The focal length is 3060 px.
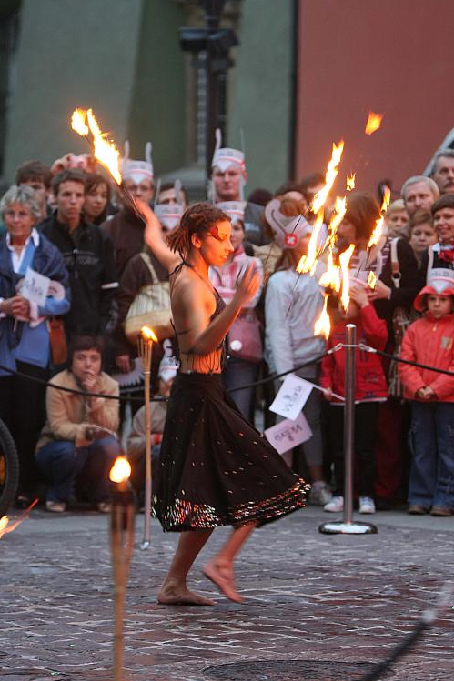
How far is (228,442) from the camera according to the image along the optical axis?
45.9 feet

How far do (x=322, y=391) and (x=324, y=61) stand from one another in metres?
20.4

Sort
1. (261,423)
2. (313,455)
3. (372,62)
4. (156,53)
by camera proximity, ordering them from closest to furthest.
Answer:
(313,455)
(261,423)
(372,62)
(156,53)

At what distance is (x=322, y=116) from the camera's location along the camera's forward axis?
1631 inches

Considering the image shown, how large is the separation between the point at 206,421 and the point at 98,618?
1.13m

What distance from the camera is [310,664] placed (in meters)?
11.5

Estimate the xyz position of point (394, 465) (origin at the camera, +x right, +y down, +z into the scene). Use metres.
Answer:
(1.18, 0.87, 21.44)

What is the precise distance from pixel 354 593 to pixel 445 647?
99.8 inches

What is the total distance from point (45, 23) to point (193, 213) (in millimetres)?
36209

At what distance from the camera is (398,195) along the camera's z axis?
86.0 feet

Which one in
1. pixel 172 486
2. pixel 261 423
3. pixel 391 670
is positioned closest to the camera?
pixel 391 670

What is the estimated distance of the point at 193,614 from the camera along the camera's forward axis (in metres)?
13.7

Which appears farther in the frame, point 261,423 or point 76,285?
point 261,423

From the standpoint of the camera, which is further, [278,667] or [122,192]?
[122,192]

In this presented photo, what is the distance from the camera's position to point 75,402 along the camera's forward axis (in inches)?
835

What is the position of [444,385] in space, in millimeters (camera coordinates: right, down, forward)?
(1439, 301, 20214)

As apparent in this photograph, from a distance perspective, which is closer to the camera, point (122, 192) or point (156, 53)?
point (122, 192)

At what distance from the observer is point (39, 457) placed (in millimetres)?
21017

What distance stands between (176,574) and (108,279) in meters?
8.10

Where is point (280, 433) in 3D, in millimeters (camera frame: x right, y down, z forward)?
(369, 637, 20984)

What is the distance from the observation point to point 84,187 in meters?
22.1

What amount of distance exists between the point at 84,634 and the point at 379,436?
29.9 feet

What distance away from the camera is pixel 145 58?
49954 millimetres
